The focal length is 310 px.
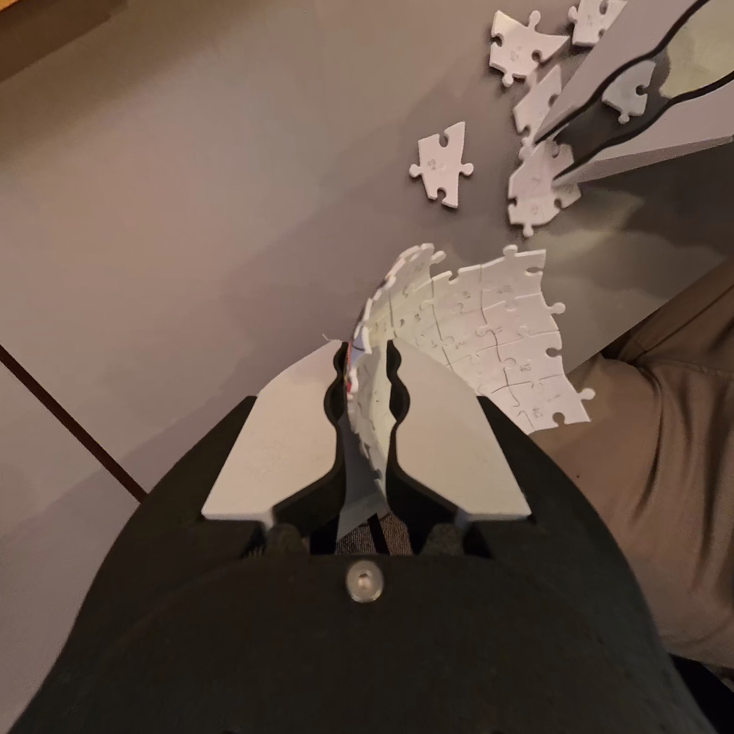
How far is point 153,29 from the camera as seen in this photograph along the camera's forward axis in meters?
0.133

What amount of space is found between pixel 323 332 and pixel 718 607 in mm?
372

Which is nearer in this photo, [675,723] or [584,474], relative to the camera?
[675,723]

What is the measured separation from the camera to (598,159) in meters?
0.146

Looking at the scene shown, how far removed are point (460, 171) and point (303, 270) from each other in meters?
0.098

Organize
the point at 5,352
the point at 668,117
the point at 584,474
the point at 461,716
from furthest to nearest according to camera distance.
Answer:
1. the point at 584,474
2. the point at 5,352
3. the point at 668,117
4. the point at 461,716

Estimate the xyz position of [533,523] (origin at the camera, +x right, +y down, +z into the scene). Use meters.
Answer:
(0.033, 0.031, 0.061)

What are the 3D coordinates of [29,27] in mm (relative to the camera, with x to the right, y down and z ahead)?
(-138, -139, 126)

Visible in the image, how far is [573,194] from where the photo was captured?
0.575ft

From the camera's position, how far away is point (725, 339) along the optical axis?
266 millimetres

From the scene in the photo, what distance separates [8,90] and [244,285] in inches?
4.62

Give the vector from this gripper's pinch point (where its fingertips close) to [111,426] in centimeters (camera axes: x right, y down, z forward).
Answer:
(-12.9, 4.0, 1.2)

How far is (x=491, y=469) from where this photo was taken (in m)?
0.071

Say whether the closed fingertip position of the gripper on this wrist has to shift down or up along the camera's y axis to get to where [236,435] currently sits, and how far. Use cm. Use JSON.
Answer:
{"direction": "down", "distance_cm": 2.8}

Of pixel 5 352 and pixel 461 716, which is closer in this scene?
pixel 461 716

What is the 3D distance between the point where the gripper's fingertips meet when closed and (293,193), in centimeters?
8.5

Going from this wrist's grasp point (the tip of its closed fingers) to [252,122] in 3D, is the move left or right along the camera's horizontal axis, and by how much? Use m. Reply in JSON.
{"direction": "left", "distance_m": 0.054}

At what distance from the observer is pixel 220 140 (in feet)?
0.472

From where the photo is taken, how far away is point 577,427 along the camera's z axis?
26.2 centimetres

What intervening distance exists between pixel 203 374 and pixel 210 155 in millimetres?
104

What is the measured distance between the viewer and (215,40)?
13.8cm

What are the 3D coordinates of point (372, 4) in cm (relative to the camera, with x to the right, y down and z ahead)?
(0.3, -17.1, 14.6)

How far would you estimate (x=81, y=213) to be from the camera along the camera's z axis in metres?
0.139

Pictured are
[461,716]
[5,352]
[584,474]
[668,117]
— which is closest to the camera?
[461,716]

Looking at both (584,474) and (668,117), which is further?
(584,474)

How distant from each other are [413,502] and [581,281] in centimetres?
18.6

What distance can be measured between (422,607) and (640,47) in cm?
20.2
